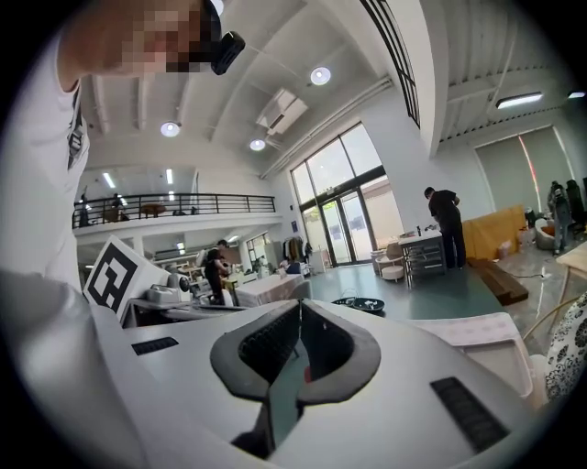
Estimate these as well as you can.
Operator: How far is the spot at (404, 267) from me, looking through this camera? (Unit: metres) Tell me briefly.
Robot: Approximately 2.25m.
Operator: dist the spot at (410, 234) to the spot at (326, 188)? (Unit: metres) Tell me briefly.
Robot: Looks like 2.96m.
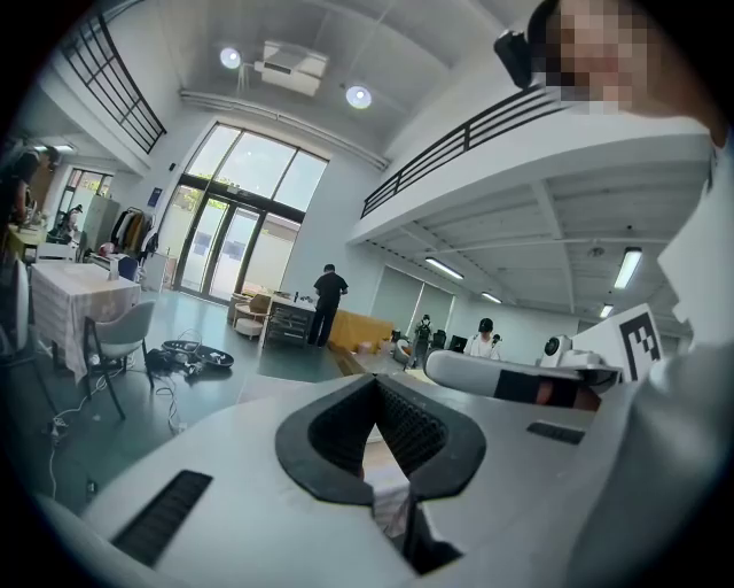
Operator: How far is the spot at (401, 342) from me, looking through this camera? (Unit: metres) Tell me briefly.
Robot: Approximately 4.73m.
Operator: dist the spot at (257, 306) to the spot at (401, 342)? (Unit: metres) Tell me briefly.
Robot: Looks like 3.70m.
